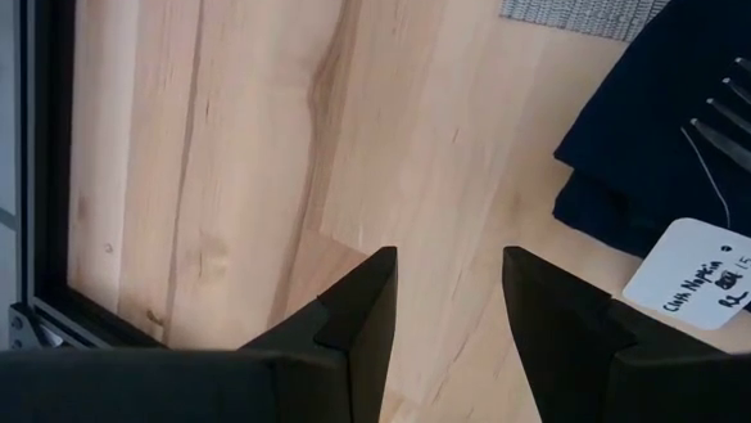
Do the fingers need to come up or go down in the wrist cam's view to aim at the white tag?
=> down
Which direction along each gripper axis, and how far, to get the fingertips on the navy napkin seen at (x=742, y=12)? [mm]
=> 86 millimetres right, 65 millimetres up and 36 millimetres forward
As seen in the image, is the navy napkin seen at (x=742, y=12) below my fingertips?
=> no
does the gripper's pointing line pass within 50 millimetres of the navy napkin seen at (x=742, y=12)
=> no
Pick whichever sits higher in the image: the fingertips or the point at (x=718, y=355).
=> the fingertips
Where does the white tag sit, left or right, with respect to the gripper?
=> right
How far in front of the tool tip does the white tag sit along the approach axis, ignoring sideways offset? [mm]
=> 28 millimetres
